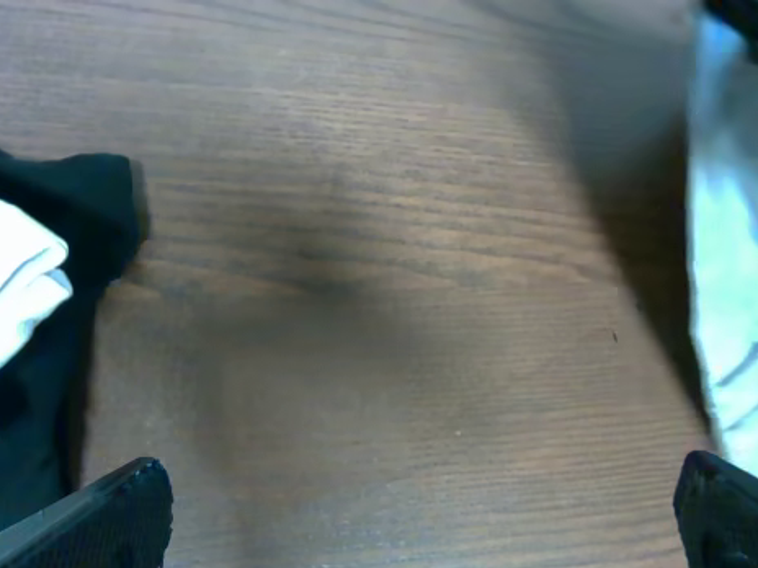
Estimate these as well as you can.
so is the black garment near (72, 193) left of the tool tip or what
Write 1 for yes and 0 for no.
1
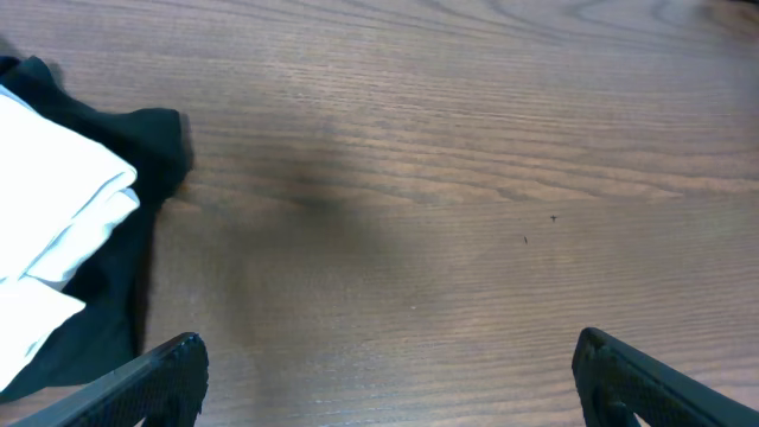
so is the black garment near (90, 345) left of the tool tip or what
Write 1 for yes and 0 for no.
1
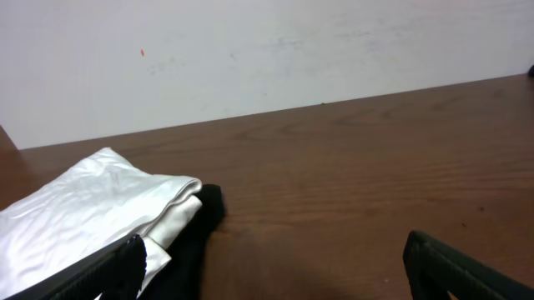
so is the black garment near (175, 283) left of the tool tip or what
Write 1 for yes and 0 for no.
1
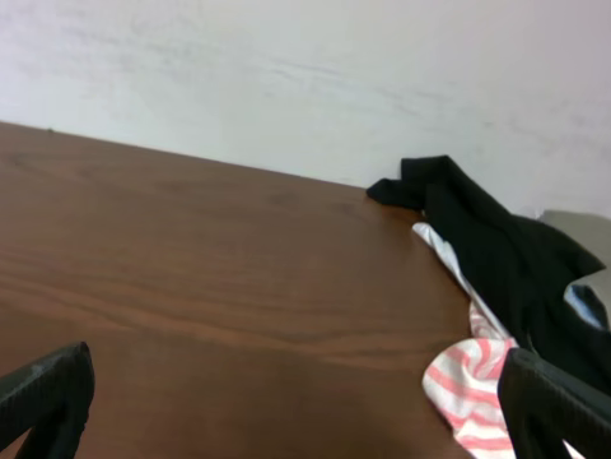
so is the black garment near (522, 260) left of the tool tip or what
Write 1 for yes and 0 for no.
0
